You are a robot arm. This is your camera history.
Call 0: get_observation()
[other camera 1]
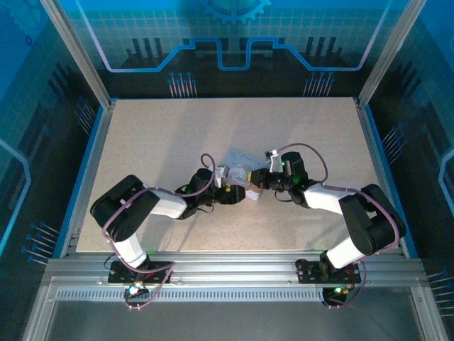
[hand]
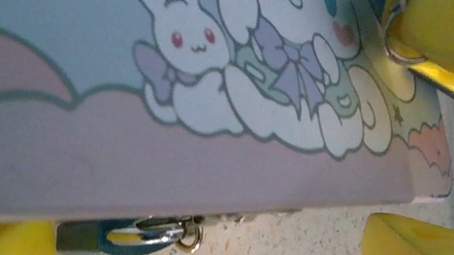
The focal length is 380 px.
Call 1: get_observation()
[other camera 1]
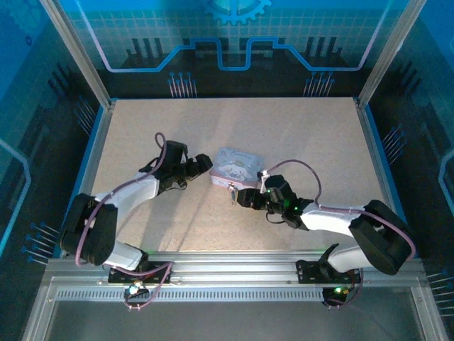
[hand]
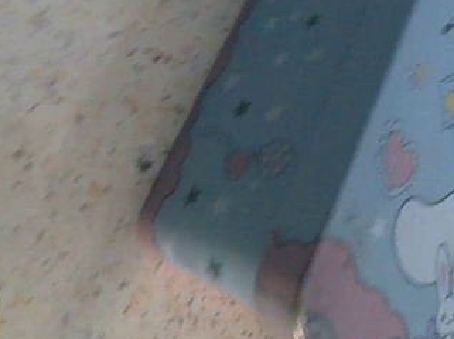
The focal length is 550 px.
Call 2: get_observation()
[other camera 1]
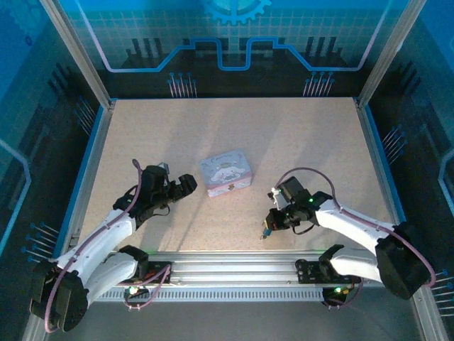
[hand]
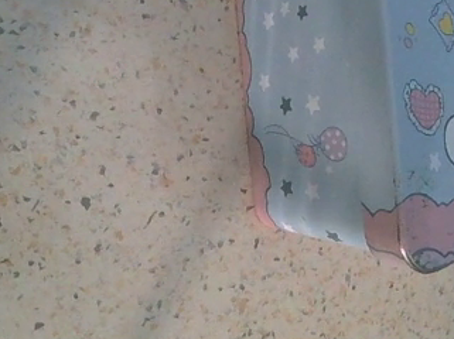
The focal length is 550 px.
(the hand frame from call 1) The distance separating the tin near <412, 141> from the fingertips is 6.8 cm.
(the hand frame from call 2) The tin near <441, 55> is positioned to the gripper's right.
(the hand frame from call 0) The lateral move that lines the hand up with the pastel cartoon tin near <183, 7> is 0.4 cm left.
